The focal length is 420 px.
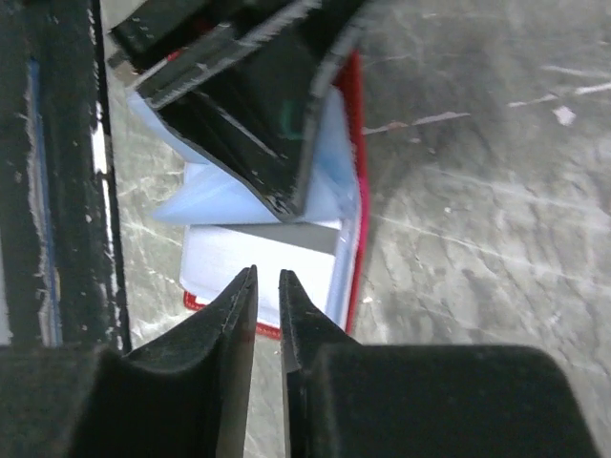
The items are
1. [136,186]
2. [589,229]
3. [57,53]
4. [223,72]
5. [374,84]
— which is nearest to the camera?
[223,72]

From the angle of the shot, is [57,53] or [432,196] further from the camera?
[57,53]

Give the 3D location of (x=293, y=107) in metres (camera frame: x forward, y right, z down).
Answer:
(0.144, -0.004, -0.042)

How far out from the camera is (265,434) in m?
0.237

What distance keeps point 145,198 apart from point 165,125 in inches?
4.94

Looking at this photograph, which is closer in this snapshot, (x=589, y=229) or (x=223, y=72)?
(x=223, y=72)

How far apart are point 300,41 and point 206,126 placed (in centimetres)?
5.5

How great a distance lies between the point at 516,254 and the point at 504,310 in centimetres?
2.6

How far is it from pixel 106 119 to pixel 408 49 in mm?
199

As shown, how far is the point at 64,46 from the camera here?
28.4 cm

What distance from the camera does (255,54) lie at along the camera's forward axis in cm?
13.5

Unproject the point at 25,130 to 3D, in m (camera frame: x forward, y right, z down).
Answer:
(0.296, -0.210, -0.074)

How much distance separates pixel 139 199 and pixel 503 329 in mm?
221

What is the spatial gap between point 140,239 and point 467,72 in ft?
0.693

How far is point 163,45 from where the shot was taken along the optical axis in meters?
0.126

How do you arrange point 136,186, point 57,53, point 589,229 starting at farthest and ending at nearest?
point 57,53, point 136,186, point 589,229

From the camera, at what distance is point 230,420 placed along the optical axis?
8.6 cm

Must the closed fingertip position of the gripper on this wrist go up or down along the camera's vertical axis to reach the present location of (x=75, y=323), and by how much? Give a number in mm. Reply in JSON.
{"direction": "down", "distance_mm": 51}

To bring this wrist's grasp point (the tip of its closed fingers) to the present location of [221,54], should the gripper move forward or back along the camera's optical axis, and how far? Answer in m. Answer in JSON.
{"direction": "back", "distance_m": 0.025}

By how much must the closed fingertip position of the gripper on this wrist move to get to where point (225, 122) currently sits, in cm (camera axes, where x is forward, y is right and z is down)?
(0.9, -1.7, -5.9)

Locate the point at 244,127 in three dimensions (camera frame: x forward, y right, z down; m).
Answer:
(0.153, -0.023, -0.038)

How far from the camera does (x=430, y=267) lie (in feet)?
0.659

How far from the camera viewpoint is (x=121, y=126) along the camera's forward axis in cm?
26.9

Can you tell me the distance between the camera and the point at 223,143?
0.166 meters

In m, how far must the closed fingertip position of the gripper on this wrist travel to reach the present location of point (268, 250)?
0.060

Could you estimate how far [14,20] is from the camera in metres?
0.299

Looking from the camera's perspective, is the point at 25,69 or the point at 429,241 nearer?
the point at 429,241
